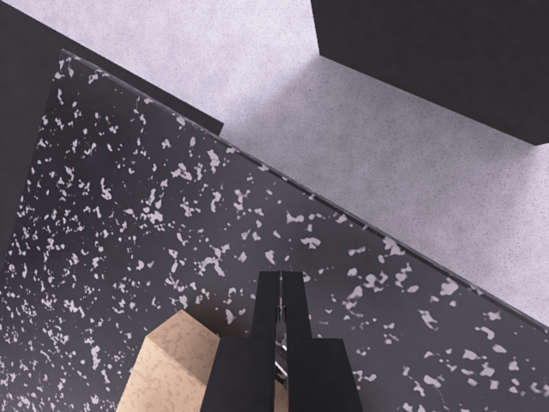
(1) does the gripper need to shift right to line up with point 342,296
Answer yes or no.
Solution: yes
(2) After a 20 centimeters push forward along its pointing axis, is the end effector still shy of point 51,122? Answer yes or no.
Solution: no
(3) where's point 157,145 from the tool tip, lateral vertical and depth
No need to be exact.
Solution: Looks like 9 centimeters to the left, 6 centimeters up and 7 centimeters forward.
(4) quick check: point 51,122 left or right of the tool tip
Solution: Pretty sure it's left.
